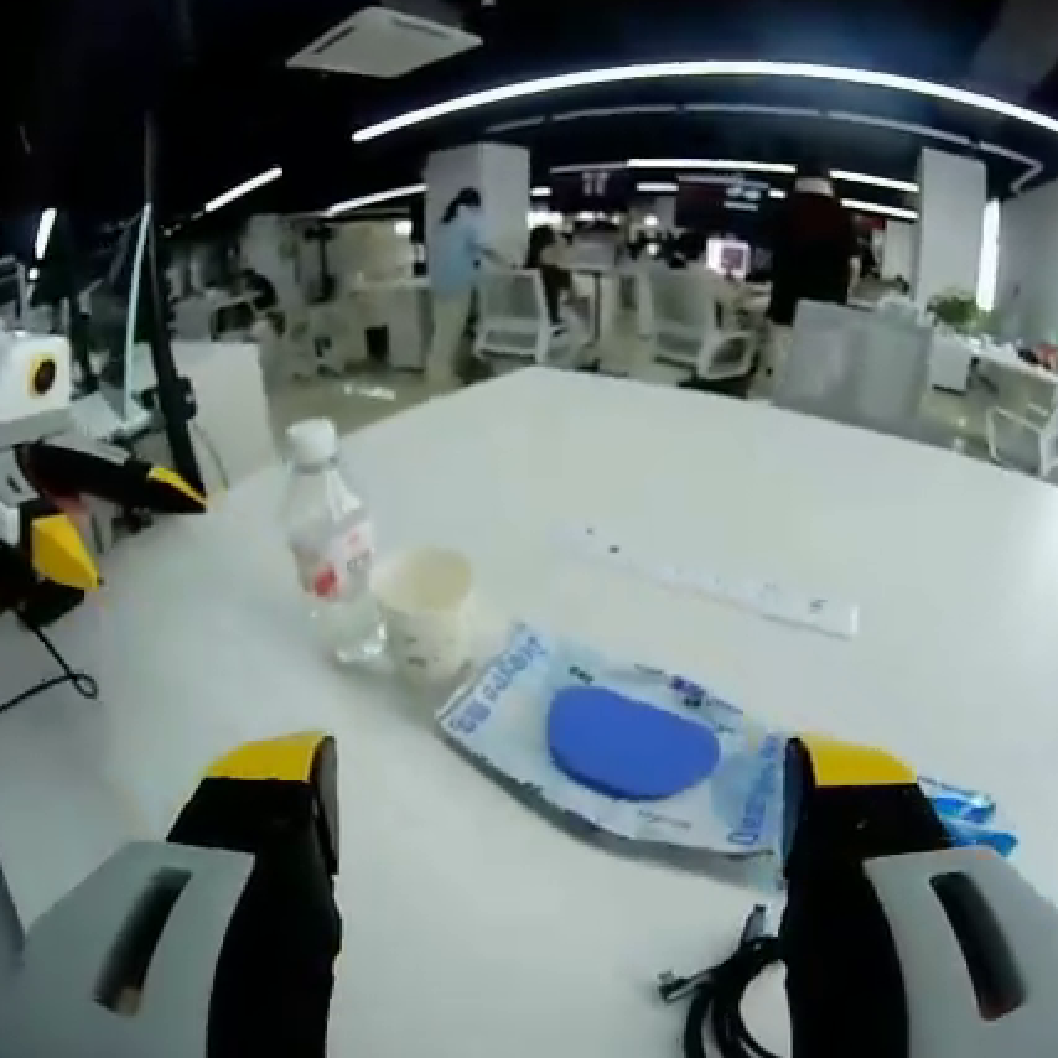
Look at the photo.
Does a push to the left in the image carry the paper cup toward or away from the white power strip?
Answer: away from
Swiping on a touchscreen showing this image from the white power strip straight over to the paper cup, would the swipe go right or left?
Answer: left
